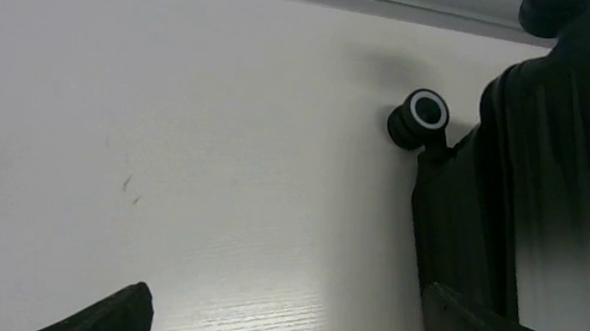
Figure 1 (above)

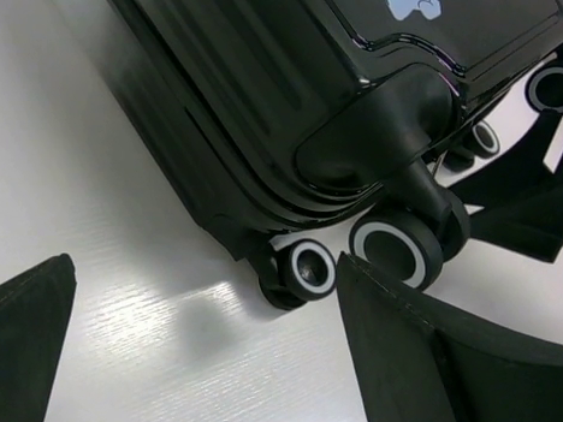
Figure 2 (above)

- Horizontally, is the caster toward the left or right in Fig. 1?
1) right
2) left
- 1
